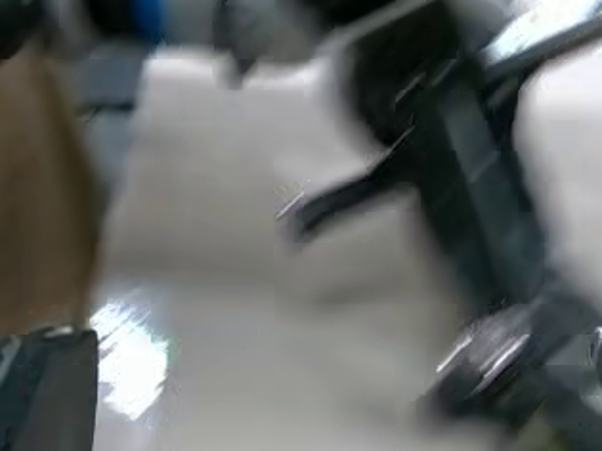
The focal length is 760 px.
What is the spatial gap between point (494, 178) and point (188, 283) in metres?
0.136

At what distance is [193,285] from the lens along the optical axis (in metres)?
0.302

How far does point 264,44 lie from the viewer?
0.943 ft

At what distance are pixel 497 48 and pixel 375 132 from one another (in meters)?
0.046

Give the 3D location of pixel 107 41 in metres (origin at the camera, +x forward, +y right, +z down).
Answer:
(0.338, -0.087, -0.083)

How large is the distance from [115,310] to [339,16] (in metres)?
0.142

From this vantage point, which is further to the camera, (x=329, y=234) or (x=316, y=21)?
(x=329, y=234)

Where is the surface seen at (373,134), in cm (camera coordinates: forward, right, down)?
(25.2, 2.4, -3.0)

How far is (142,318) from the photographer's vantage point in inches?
11.37

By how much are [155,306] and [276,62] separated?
0.107m

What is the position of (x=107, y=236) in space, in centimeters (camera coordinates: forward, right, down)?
(32.7, -8.6, 0.5)

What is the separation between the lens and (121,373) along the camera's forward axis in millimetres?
267

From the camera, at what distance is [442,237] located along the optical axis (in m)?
0.227

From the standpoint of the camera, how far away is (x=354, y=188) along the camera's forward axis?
268 millimetres

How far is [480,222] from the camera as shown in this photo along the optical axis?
21.6cm

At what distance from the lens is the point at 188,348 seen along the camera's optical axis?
0.907ft

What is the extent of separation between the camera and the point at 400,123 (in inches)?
9.39

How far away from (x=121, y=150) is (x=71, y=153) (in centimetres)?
39.4

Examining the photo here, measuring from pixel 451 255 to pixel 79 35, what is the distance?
0.657ft
